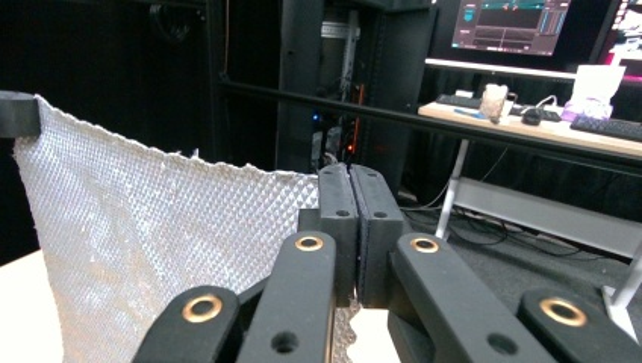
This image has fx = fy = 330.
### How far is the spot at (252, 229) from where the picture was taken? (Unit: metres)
Looks like 0.14 m.

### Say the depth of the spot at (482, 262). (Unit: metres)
About 1.57 m from the camera.

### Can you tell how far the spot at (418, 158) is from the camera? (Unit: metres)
I'd say 1.98 m.

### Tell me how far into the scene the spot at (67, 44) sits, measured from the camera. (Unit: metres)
Its depth is about 1.06 m.

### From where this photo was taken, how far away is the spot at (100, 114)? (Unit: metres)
1.20 m or so.

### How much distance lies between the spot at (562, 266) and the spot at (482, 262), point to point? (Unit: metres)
Approximately 0.40 m.

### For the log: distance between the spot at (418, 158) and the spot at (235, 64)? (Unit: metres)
1.17 m or so.

